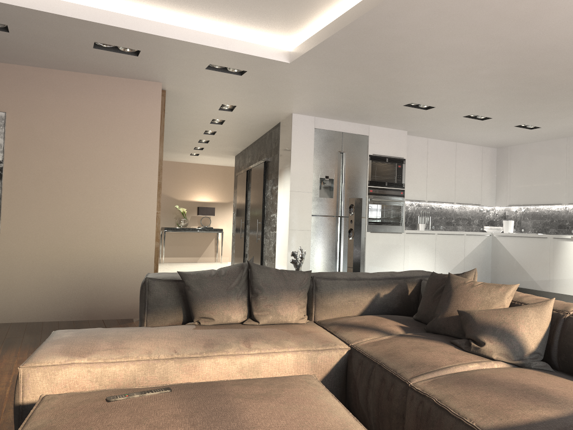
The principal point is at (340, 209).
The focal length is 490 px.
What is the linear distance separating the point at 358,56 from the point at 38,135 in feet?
10.7

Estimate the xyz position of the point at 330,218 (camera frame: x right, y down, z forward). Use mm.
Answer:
(-141, 117, 6768)

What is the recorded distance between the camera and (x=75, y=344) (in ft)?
7.91

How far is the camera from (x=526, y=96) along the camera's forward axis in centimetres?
535

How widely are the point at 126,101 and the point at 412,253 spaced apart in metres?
4.43

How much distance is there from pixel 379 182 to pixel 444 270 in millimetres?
1823

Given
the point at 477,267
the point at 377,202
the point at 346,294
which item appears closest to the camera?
the point at 346,294

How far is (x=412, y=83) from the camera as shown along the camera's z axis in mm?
4988

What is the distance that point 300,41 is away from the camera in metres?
4.46

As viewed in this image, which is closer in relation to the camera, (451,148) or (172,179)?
(451,148)

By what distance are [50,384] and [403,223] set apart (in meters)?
5.72

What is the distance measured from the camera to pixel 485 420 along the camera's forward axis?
5.39 feet

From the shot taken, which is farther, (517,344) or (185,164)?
(185,164)

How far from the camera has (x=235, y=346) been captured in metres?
2.50

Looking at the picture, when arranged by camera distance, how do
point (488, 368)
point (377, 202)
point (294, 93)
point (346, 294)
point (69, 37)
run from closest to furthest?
point (488, 368) < point (346, 294) < point (69, 37) < point (294, 93) < point (377, 202)

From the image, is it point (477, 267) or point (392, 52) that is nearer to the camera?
point (392, 52)

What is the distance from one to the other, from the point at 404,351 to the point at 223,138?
6.89 metres

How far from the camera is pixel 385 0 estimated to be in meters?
3.20

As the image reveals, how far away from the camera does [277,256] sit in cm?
692

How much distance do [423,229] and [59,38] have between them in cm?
560

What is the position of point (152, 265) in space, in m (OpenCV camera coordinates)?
(-1.99, 0.59, 5.20)

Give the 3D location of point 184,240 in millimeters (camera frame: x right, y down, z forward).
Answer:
(-3894, 759, 12306)

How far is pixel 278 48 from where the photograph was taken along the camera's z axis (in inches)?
180
